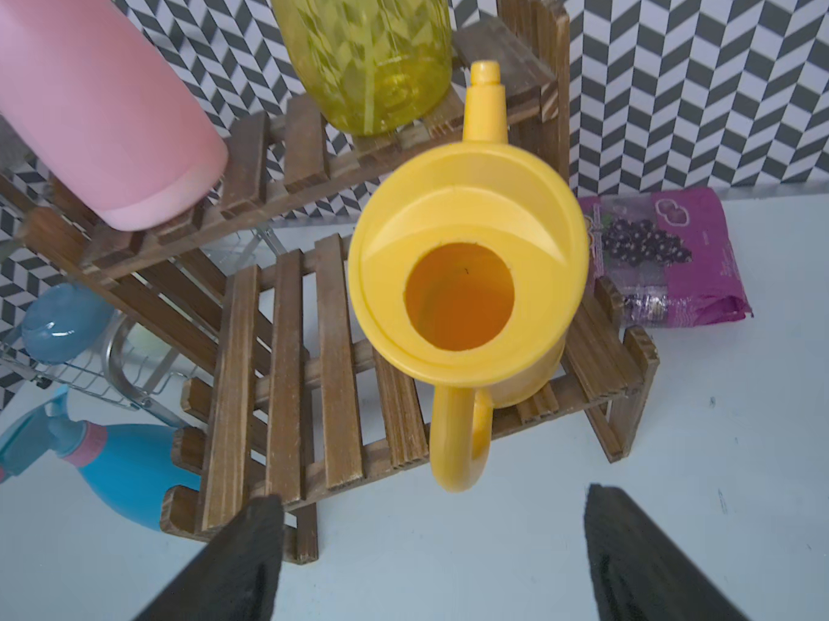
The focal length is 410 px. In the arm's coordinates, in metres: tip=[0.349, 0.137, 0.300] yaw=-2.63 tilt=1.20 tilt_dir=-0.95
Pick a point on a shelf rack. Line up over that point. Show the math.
Shelf rack: pixel (282, 371)
Spot straight below the gripper: (507, 609)
Gap right in the image ~ -0.133 m
Gap up in the image ~ 0.121 m
Image right, in the arm's axes = (cos(yaw), sin(yaw)) = (cos(-2.63), sin(-2.63)) = (-0.872, -0.490)
Image up, in the arm's axes = (-sin(yaw), cos(yaw)) = (0.490, -0.872)
Move = gap right * image right + gap up * image up = -0.133 * (-0.872, -0.490) + 0.121 * (0.490, -0.872) = (0.175, -0.040) m
New position = tip + move = (0.349, 0.137) + (0.175, -0.040) = (0.524, 0.097) m
Distance to move = sqrt(0.175**2 + (-0.040)**2) = 0.180 m
Lined up before moving (within 0.02 m)? 0.180 >= 0.02, so no
